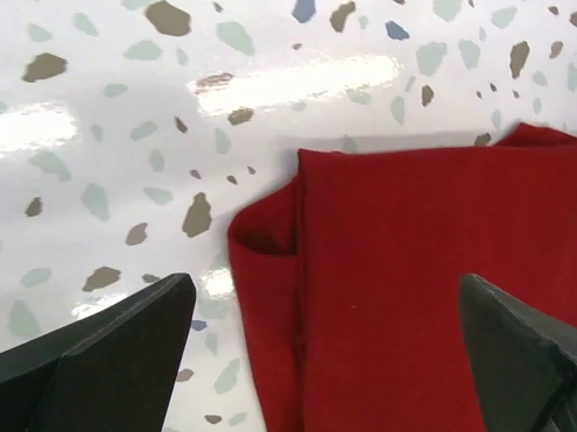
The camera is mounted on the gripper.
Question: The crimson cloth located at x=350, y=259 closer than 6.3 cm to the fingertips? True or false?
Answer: False

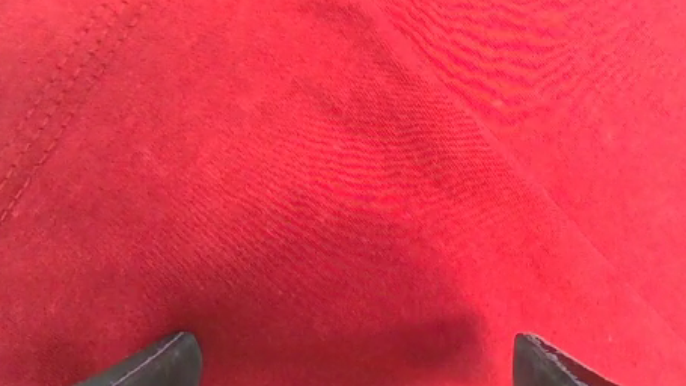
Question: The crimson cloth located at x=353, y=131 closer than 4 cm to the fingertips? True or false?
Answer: False

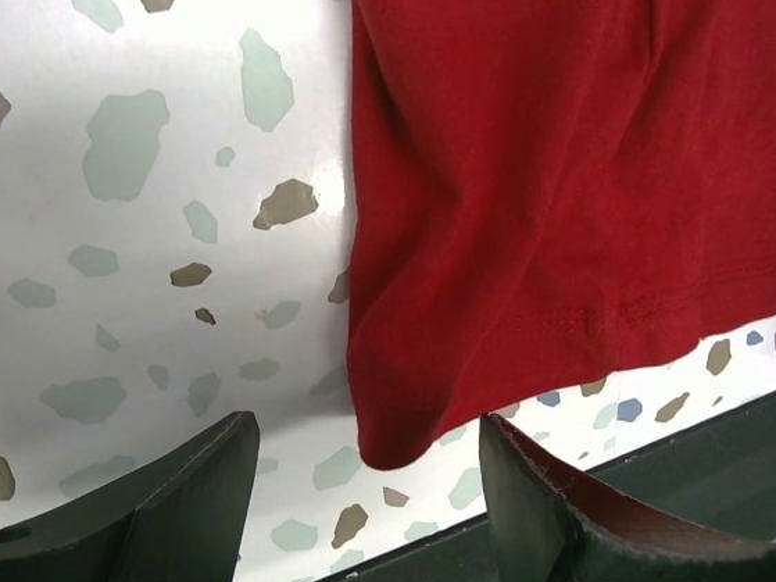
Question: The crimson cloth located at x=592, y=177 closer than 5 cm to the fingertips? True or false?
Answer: False

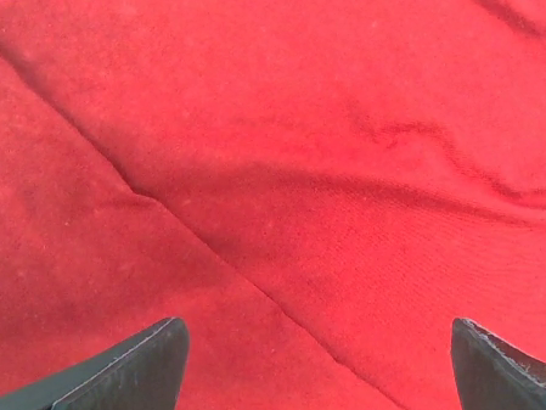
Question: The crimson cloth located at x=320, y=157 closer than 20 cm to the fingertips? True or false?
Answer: True

